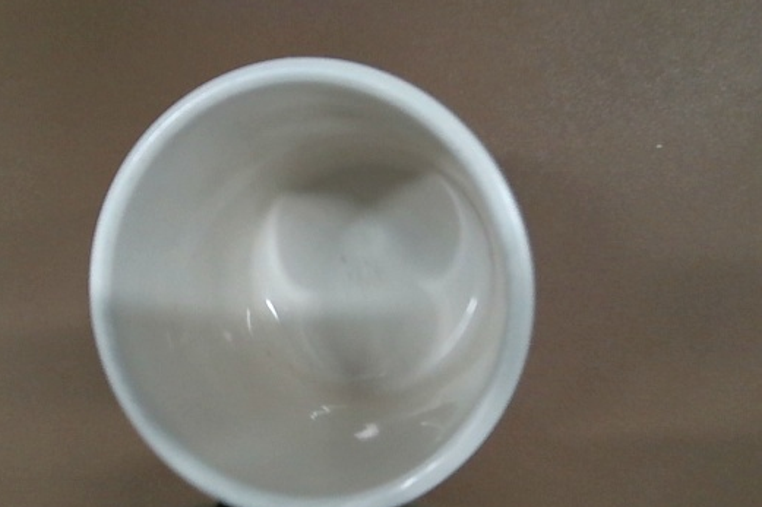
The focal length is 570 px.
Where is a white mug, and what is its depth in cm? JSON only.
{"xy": [310, 282], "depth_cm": 19.6}
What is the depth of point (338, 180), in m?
0.19
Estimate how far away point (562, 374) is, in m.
0.19
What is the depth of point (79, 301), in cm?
21.7
